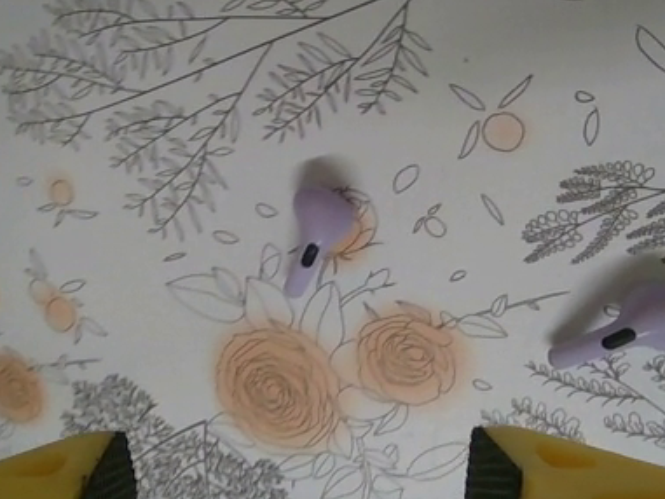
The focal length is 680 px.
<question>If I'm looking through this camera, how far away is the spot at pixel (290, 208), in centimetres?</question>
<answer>The depth is 18.2 centimetres.</answer>
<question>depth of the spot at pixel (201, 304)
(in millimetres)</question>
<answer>Close to 201 millimetres.</answer>
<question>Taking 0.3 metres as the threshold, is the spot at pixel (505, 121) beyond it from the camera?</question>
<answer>no</answer>
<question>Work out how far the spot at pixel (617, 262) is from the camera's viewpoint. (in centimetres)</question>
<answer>Estimated at 15.9 centimetres.</answer>
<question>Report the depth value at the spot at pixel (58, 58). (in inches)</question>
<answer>Somewhere near 7.5 inches.</answer>
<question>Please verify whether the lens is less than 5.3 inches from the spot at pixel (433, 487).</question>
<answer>no</answer>
